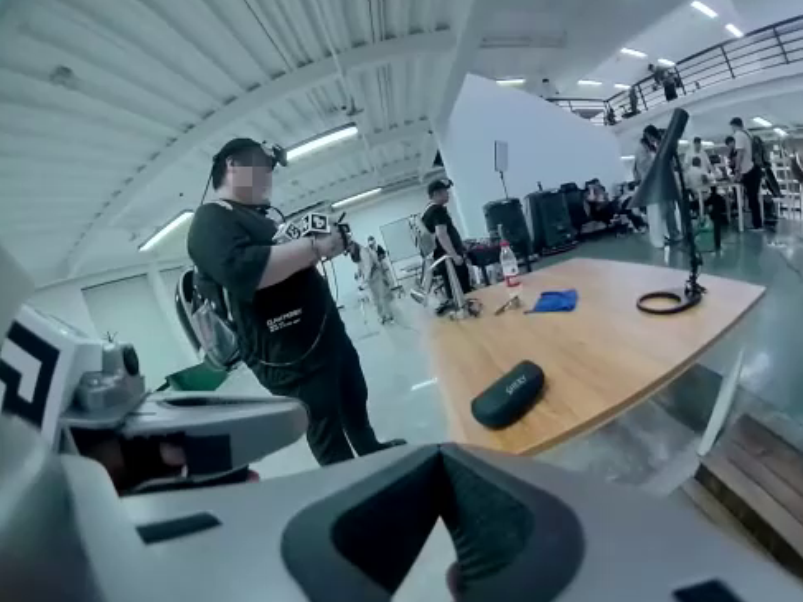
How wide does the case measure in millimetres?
Around 79 mm, I'd say.
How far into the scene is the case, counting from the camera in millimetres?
That's 407 mm.
